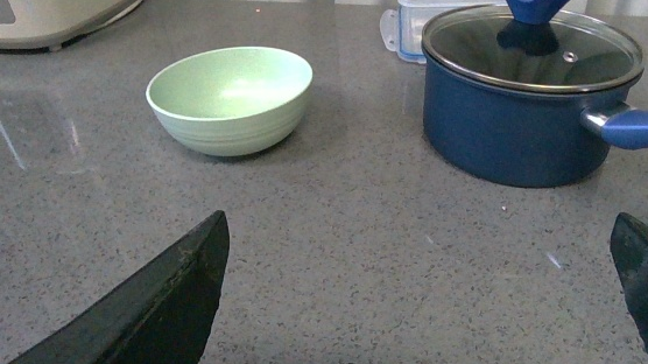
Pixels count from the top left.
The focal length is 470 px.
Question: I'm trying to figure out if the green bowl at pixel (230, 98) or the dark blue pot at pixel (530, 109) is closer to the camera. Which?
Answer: The dark blue pot

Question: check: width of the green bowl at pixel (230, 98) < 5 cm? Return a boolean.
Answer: False

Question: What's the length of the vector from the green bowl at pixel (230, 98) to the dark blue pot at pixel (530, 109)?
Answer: 0.275 m

